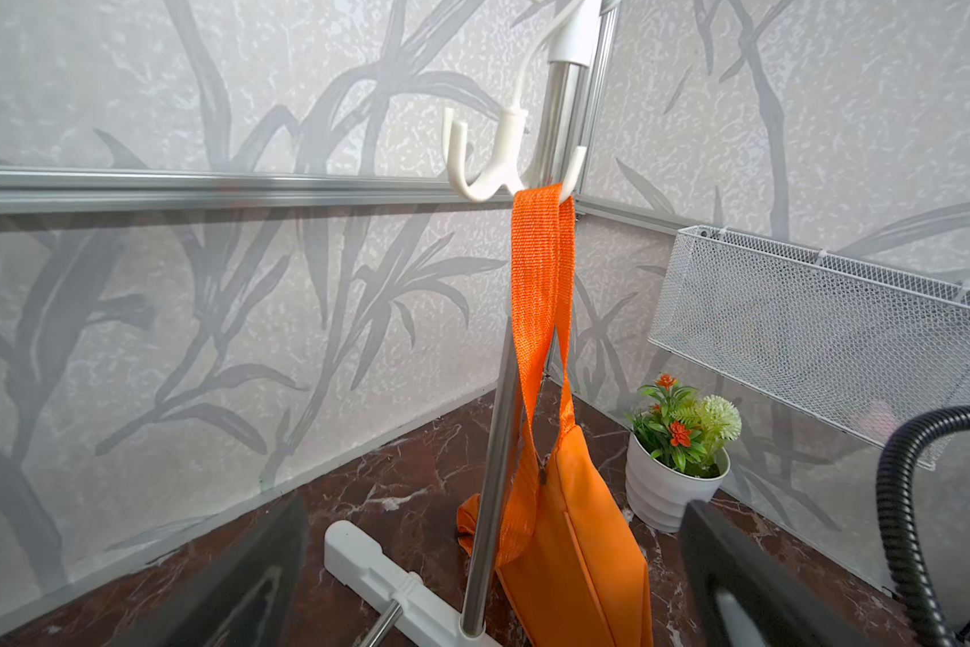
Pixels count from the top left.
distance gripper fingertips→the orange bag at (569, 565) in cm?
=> The fingertips are 22.0 centimeters from the orange bag.
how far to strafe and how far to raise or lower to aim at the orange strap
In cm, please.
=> Move 2.5 centimeters right and 3.4 centimeters up.
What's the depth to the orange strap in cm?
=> 19.4 centimeters from the camera.
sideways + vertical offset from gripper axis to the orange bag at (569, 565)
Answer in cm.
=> Go 5.4 centimeters right and 18.8 centimeters down.
